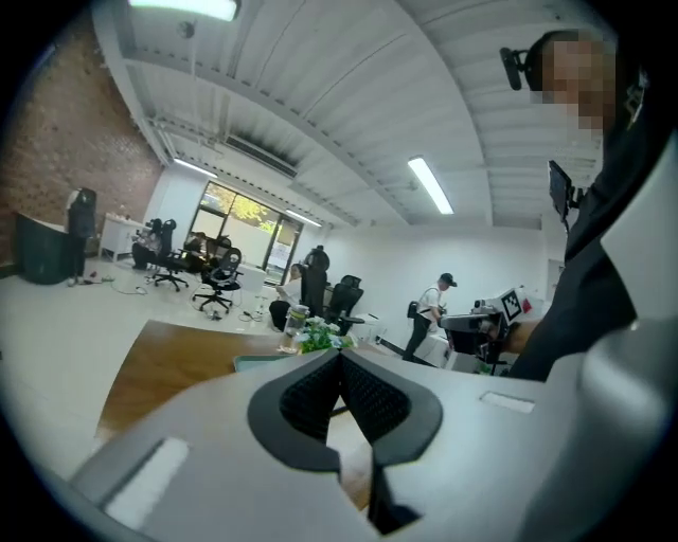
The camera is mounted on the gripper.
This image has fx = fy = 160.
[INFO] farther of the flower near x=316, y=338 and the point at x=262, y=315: point at x=262, y=315
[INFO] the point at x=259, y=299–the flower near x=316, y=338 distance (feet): 11.7
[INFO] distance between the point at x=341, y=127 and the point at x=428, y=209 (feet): 7.4
